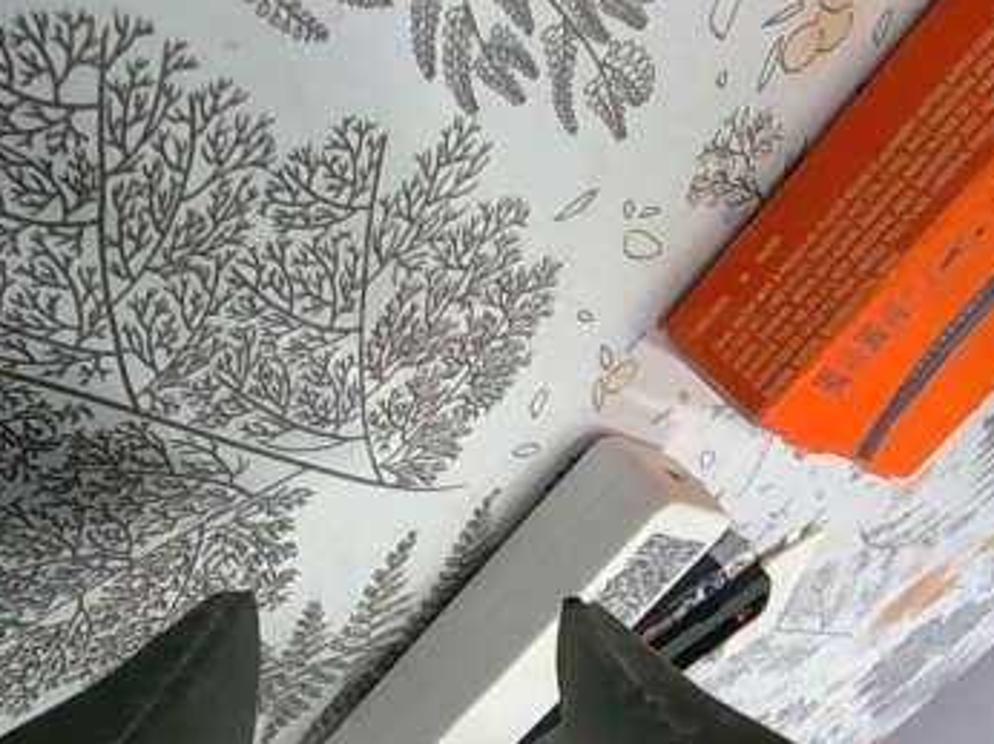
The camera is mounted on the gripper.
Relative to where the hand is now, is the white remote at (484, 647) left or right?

right

